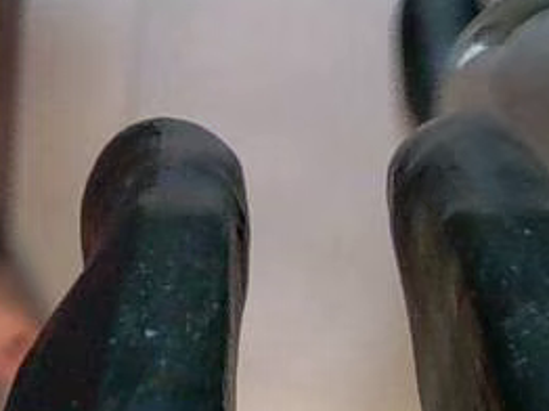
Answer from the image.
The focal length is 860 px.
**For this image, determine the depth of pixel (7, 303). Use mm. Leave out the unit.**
645

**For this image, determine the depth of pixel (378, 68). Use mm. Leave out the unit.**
609

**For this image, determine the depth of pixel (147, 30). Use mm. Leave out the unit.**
612

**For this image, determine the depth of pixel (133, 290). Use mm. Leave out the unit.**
64

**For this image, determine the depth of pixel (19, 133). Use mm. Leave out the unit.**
639

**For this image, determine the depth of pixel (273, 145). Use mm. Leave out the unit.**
629

